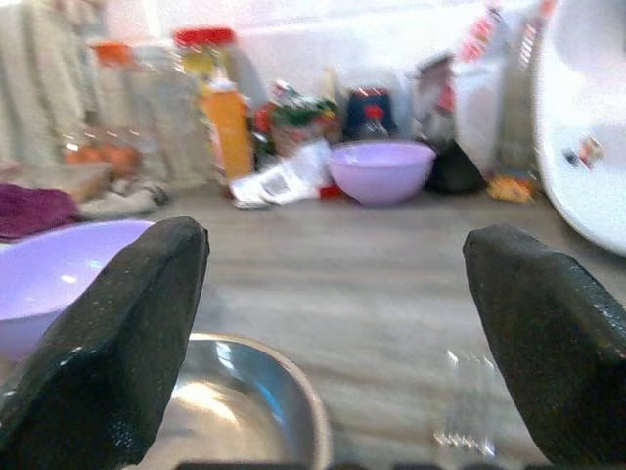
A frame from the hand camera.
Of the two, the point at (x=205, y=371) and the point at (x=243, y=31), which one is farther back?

point at (x=243, y=31)

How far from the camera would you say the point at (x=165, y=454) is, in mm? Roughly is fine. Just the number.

186

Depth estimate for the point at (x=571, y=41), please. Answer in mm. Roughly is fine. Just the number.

380

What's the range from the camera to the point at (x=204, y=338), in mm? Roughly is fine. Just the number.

221

